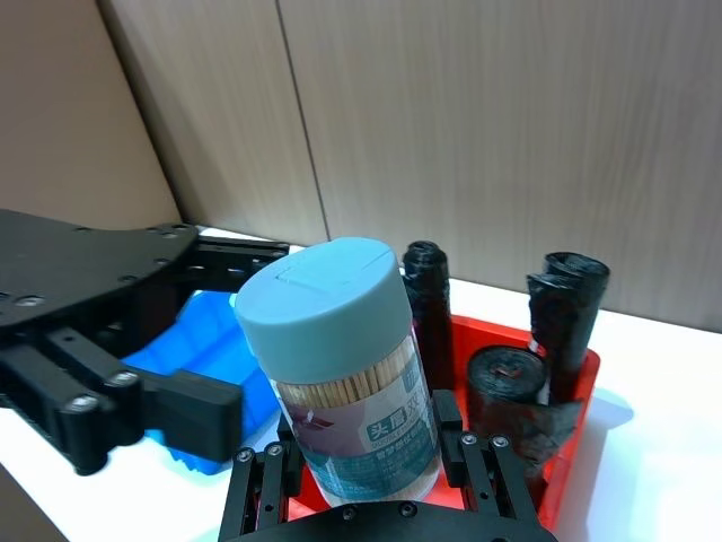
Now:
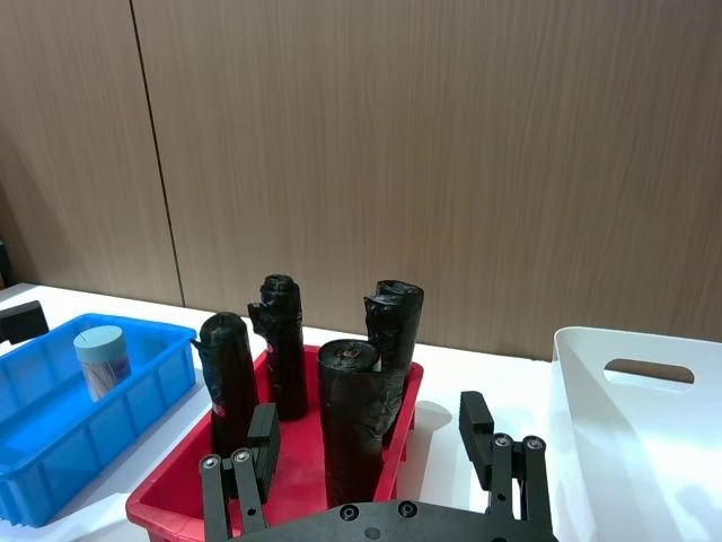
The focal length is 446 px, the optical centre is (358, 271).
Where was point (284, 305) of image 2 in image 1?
[430, 279]
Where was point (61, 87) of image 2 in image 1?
[206, 35]
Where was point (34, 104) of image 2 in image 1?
[186, 56]
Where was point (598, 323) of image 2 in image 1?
out of view
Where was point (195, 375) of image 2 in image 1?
hidden
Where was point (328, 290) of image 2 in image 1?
[482, 242]
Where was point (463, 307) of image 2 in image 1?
[658, 270]
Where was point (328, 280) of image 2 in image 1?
[482, 230]
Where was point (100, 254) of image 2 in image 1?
[255, 200]
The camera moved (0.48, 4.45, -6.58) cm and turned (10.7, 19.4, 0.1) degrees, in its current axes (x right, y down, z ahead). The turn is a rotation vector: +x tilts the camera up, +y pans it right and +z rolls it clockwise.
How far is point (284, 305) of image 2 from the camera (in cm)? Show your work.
Same point in image 1: (430, 279)
Lens distortion: small
Without the rotation = (430, 279) rotated by (-10.7, -19.4, -0.1) degrees = (277, 365)
Disparity in y = 365 - 305 = 60 px
Pixels from centre = 365 - 271 = 94 px
Depth = (focal length × move down - pixels from centre × move ahead) / disparity = (446 × 4.45 - 94 × (-6.58)) / 60 = (1984.7 - (-618.52)) / 60 = 2603.22 / 60 = 43.4 cm
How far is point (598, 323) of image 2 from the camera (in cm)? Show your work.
Same point in image 1: out of view, so can't triangulate
Depth ≈ 55.7 cm
